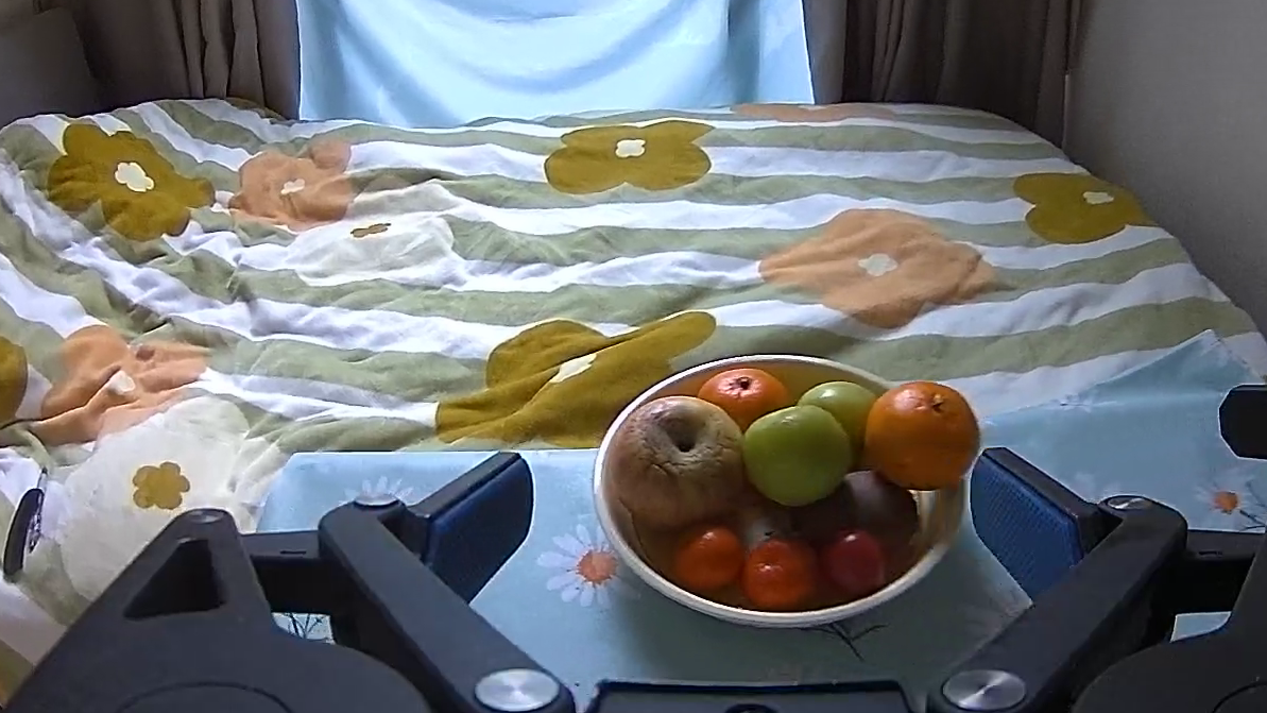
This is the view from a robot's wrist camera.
Looking at the picture, what's the actual width of the green apple at (795,450)? Measure in inches. -> 2.1 inches
how wide is the red cherry tomato at (777,579), more than 0.7 inches? -> yes
Tell me the distance between the camera and the red cherry tomato at (777,579). Measure in inches. -> 14.2 inches
What's the distance from my viewpoint to the green apple at (795,450)? Measure in inches. -> 15.1 inches
Find the distance between the white bowl at (943,508) and the green apple at (795,450). Measure in inches. -> 3.6 inches
